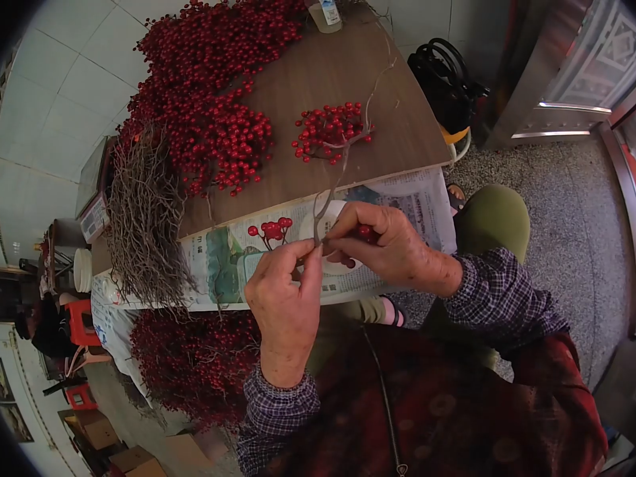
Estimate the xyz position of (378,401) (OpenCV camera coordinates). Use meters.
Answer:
(0.074, 0.209, 0.254)

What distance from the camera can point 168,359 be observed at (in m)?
0.696

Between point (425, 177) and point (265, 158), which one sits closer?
point (425, 177)

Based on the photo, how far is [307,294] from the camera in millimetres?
230

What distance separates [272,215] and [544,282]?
0.955 meters

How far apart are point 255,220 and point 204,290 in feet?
0.609

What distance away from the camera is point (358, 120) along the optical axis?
35.7cm

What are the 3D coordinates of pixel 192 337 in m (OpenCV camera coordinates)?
(-0.439, 0.338, 0.718)

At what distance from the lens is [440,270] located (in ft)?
0.774

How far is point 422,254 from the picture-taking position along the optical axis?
0.230 metres

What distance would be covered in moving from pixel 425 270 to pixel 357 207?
94mm

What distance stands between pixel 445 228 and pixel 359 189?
14.8 cm

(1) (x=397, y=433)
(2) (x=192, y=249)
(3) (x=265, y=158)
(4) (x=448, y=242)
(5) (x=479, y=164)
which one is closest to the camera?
(1) (x=397, y=433)

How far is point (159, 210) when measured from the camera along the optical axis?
459mm

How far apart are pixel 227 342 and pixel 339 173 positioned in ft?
1.678

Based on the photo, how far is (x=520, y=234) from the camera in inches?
10.97

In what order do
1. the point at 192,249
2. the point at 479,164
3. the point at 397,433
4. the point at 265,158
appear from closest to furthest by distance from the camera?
1. the point at 397,433
2. the point at 265,158
3. the point at 192,249
4. the point at 479,164

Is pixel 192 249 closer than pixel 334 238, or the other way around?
pixel 334 238

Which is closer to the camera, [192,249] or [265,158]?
[265,158]

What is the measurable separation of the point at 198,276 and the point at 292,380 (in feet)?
1.085

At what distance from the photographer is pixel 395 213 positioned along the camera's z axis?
22.7 centimetres

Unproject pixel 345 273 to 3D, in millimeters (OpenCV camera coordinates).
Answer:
(42, 52, 368)

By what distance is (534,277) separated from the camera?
2.069 feet
